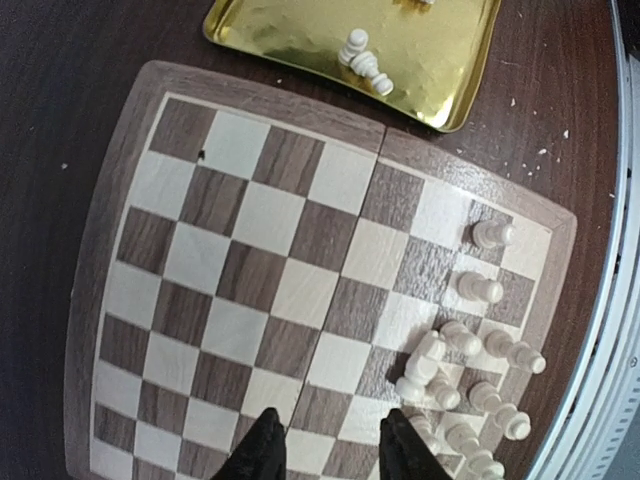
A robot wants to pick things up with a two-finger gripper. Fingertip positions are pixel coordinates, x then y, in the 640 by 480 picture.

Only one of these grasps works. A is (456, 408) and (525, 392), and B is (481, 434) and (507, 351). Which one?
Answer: A

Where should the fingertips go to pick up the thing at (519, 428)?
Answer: [[464, 405], [518, 402]]

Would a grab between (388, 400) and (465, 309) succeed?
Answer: Yes

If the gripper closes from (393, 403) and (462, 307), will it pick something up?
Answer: Yes

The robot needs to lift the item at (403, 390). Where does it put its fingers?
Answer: [[384, 403], [474, 312]]

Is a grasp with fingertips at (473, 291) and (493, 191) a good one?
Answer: No

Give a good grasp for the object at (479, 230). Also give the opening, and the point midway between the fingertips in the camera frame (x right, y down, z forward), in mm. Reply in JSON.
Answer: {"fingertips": [[446, 215], [522, 245]], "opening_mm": 53, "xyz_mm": [85, -10, 168]}

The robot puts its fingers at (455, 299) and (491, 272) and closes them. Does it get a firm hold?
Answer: Yes

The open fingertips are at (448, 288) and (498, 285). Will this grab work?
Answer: Yes

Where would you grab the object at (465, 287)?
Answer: [[433, 288], [510, 285]]

